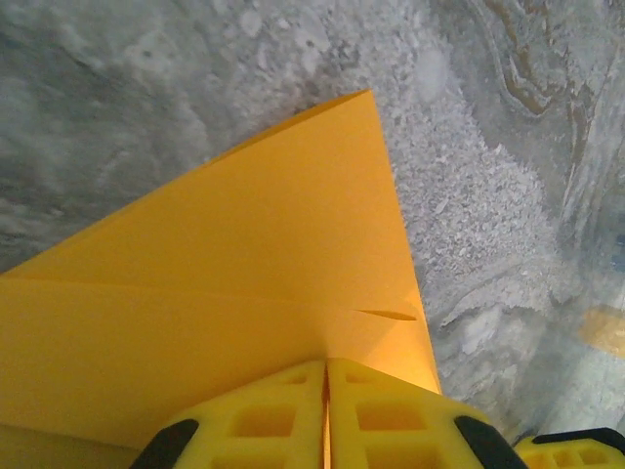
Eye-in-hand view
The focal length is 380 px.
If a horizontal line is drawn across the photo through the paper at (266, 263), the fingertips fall below it.
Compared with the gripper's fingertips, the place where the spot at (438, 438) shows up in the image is lower.
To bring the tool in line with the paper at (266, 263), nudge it left.
